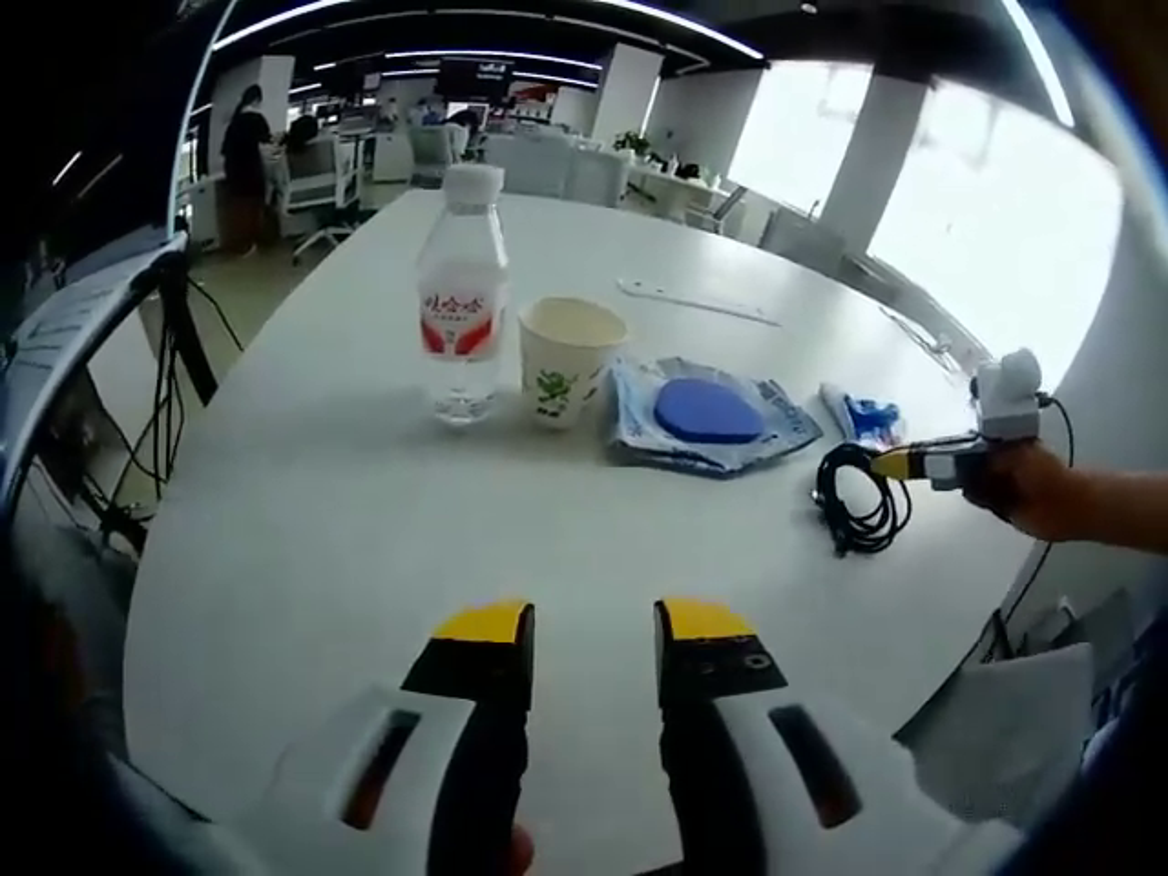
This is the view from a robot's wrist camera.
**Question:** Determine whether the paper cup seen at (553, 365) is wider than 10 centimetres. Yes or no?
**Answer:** No.

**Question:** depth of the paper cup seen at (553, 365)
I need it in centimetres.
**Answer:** Approx. 24.6 centimetres.

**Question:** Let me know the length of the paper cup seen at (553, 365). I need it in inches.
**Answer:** Approx. 3.6 inches.

